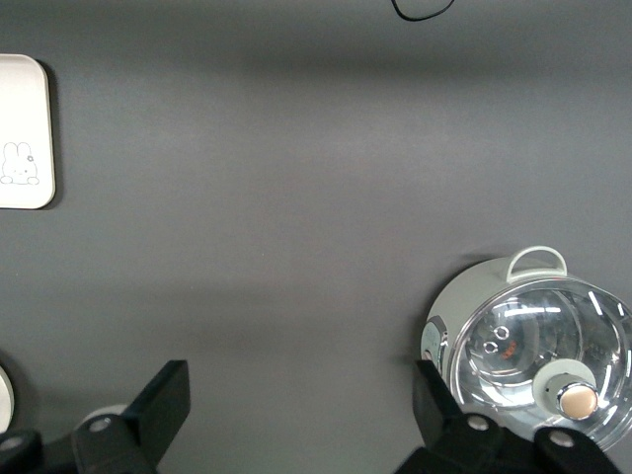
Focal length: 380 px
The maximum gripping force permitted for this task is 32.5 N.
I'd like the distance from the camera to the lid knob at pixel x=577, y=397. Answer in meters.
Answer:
Its depth is about 0.407 m.
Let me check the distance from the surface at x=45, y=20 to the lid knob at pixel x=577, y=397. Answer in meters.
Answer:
It comes to 0.844 m.
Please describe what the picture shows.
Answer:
The picture shows a grey surface viewed from a gripper-mounted camera, with a pot at the lower right, a pale rounded object bearing a rabbit drawing at the left, and black gripper fingers along the bottom edge.
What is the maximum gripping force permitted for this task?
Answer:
It is 32.5 N.
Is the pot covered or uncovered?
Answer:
The pot is covered with its lid.
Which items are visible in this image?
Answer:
A small pot with a transparent lid, a white rounded object with a rabbit drawing, part of a white object at the left edge, a thin black cord and two black gripper fingers are visible on a grey surface.
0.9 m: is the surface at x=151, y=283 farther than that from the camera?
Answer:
no
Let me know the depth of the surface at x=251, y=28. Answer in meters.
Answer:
About 0.539 m.
